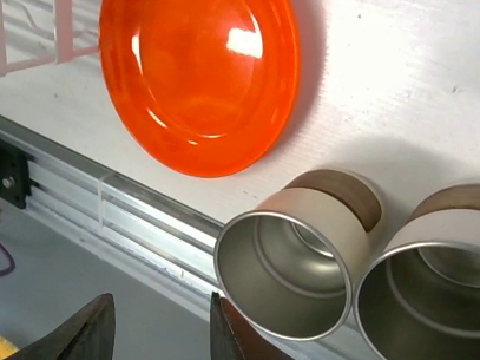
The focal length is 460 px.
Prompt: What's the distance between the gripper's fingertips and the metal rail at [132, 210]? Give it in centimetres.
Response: 27.2 cm

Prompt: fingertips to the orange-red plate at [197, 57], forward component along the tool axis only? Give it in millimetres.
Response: 203 mm

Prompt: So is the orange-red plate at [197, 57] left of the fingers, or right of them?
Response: right

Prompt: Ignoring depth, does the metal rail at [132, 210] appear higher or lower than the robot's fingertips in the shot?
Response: higher

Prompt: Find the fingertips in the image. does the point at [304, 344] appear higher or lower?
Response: lower

